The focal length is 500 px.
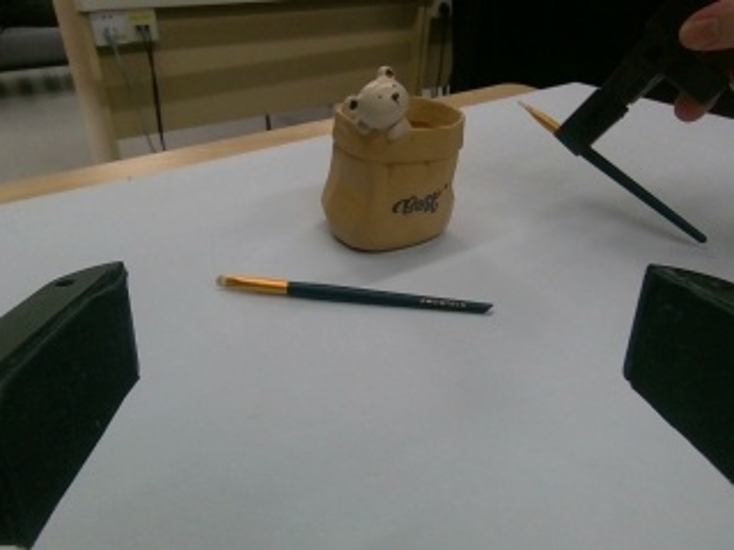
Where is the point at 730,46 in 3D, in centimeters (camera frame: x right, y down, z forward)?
(19.3, -12.2, 27.9)

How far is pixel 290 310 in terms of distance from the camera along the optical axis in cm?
26.3

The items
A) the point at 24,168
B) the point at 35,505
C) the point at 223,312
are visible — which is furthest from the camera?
the point at 24,168

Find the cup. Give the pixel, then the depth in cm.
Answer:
(395, 173), 28.4 cm

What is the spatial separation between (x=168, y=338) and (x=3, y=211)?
7.99 inches

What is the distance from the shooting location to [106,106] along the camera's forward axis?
141.5 cm

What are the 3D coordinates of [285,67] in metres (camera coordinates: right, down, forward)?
(-0.276, -0.701, 1.662)

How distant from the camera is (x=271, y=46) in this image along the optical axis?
5.246 feet

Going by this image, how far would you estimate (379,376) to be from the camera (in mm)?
228

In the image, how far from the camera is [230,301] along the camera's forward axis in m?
0.268

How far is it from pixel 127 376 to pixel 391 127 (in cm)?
21.4

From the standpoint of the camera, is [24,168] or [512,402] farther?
[24,168]

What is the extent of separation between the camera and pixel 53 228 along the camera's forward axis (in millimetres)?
322

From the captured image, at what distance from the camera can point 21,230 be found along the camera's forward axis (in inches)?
12.43

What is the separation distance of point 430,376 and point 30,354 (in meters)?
0.187

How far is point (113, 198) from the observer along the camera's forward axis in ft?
1.190

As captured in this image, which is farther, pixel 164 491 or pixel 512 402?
pixel 512 402

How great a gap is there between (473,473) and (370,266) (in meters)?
0.142
